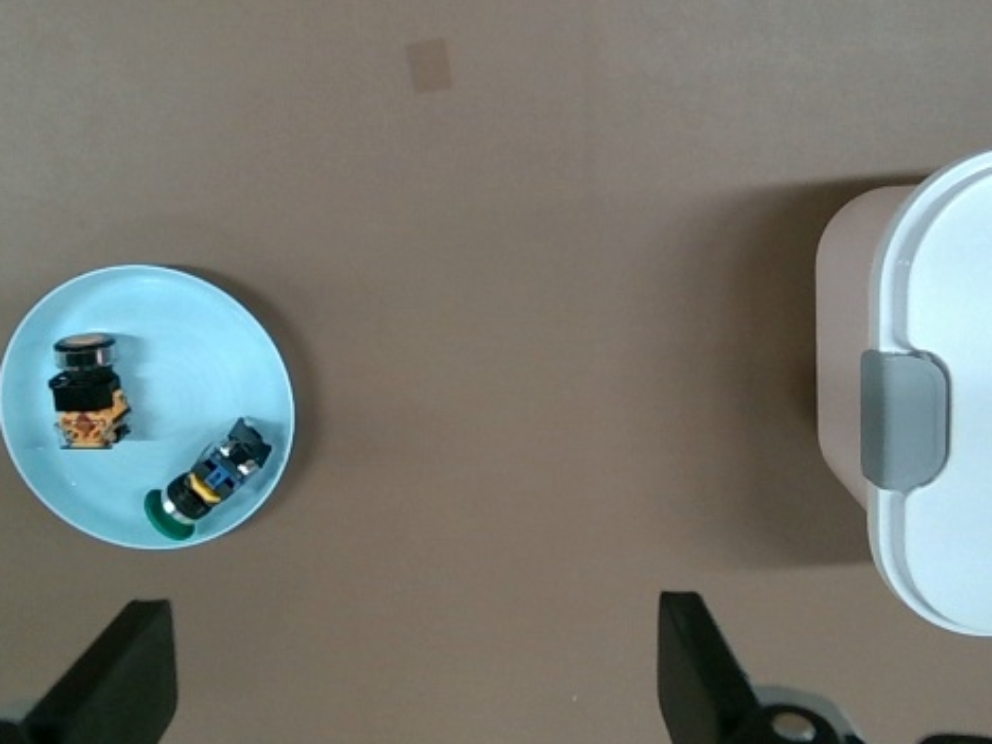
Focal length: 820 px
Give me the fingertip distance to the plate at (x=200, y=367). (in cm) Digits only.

39.6

